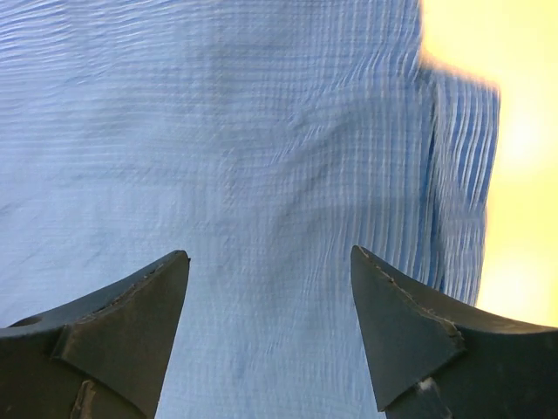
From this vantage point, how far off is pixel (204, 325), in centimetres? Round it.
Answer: About 29 cm.
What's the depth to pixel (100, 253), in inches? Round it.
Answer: About 12 in.
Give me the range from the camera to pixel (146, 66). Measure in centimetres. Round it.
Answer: About 27 cm.
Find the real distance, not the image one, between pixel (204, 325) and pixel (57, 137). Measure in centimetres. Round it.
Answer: About 21 cm.
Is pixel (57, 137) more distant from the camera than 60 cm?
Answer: Nope.
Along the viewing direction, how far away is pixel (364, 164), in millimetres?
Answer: About 233 mm.
